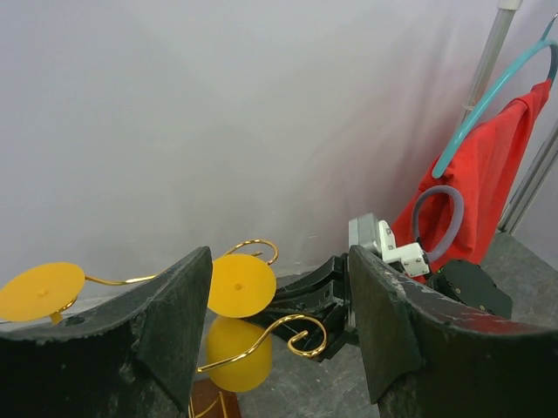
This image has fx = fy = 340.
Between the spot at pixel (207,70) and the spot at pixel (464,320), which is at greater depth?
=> The spot at pixel (207,70).
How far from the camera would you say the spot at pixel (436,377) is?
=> 6.5 centimetres.
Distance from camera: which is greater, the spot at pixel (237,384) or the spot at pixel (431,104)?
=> The spot at pixel (431,104).
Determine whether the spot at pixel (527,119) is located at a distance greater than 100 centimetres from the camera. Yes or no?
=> No.
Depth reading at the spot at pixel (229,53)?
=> 43.8 centimetres.
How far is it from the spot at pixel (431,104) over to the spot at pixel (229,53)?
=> 35.4 centimetres.
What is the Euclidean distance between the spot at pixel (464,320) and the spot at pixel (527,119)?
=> 55.6 centimetres.
